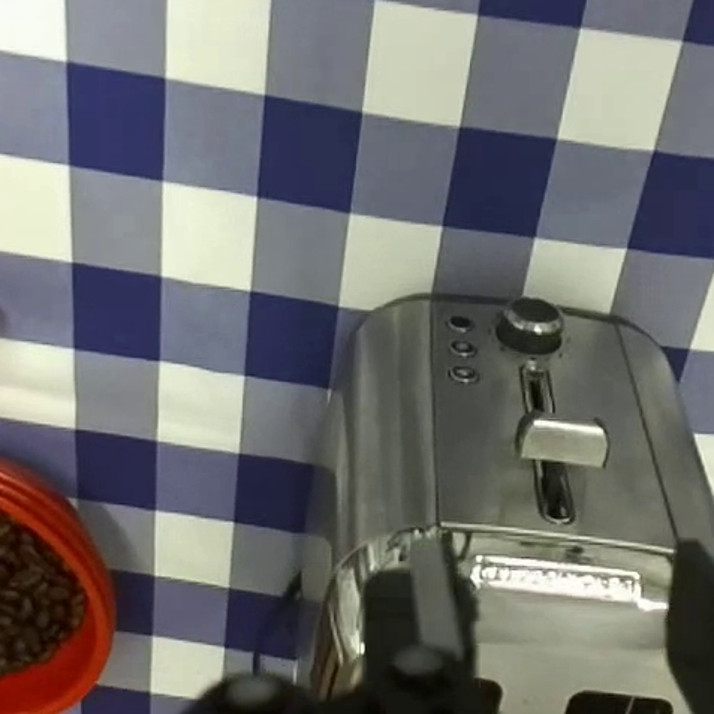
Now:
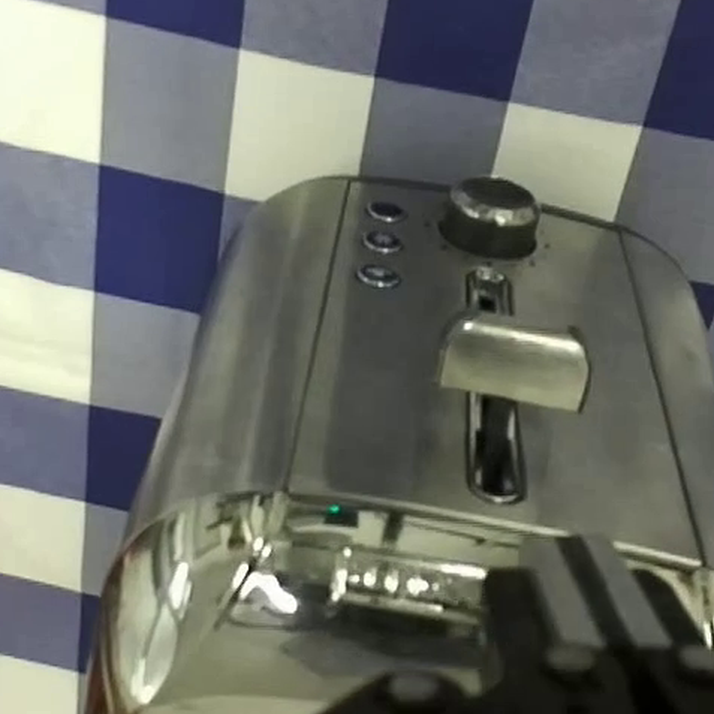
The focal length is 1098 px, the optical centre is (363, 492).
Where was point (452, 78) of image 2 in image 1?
[496, 224]
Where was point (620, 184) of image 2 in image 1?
[613, 286]
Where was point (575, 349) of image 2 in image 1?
[599, 432]
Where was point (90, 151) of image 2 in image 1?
[244, 283]
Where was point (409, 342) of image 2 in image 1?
[488, 419]
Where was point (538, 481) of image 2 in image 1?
[580, 508]
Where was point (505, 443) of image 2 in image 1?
[560, 486]
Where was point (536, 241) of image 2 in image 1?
[561, 339]
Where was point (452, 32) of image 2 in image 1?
[495, 196]
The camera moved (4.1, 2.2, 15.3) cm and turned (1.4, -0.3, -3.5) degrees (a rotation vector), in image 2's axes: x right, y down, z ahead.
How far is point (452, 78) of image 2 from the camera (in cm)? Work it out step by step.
Same point in image 1: (496, 224)
Lens distortion: small
Corrected for the turn = (496, 224) rotated by (-1.4, 0.3, 3.5) degrees = (516, 261)
Shift in y = 261 - 78 = 183 px
Pixels from centre = 261 - 492 = -231 px
Depth = (focal length * move down - pixels from centre * move ahead) / shift = (1098 * 2.2 - (-231) * 15.3) / 183 = (2415.6 - (-3534.3)) / 183 = 5949.9 / 183 = 32.5 cm
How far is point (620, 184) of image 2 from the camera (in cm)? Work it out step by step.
Same point in image 1: (613, 286)
Lens distortion: small
Corrected for the turn = (613, 286) rotated by (-1.4, 0.3, 3.5) degrees = (629, 329)
Shift in y = 329 - 184 = 145 px
Pixels from centre = 329 - 492 = -163 px
Depth = (focal length * move down - pixels from centre * move ahead) / shift = (1098 * 2.2 - (-163) * 15.3) / 145 = (2415.6 - (-2493.9)) / 145 = 4909.5 / 145 = 33.9 cm
